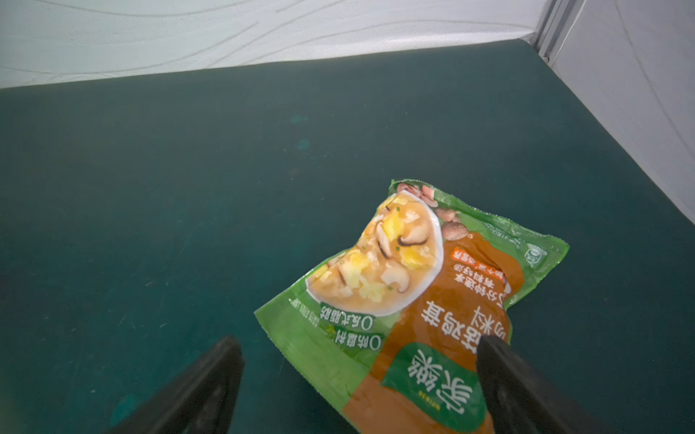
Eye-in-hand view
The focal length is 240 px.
Measured sideways from the fingers, the position of the green-orange snack packet at (380, 324) is 1.2 cm to the right.
Counting only the direction the gripper points, the green-orange snack packet at (380, 324) is ahead of the jaw tips by 3.3 cm.
